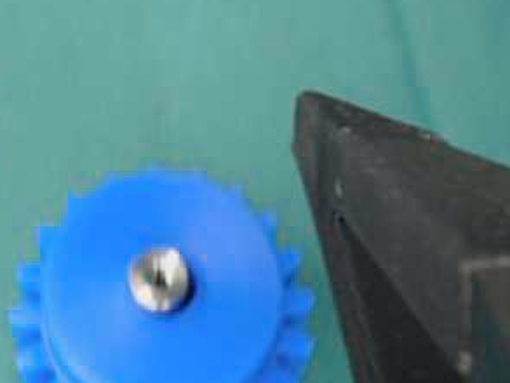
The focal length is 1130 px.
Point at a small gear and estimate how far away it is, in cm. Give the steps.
Pixel: (161, 319)
Edge pixels: (13, 307), (312, 307)
Apparent span = 312 - 13 = 299 px
True span ~ 6.2 cm
Depth = focal length * true span / apparent span = 1130 * 6.2 / 299 = 23.4 cm
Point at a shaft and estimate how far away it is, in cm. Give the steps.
Pixel: (157, 275)
Edge pixels: (161, 248), (161, 314)
Apparent span = 314 - 248 = 66 px
True span ~ 1.3 cm
Depth = focal length * true span / apparent span = 1130 * 1.3 / 66 = 22.3 cm
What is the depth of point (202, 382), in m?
0.218
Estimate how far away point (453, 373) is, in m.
0.104
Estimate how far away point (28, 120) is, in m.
0.295
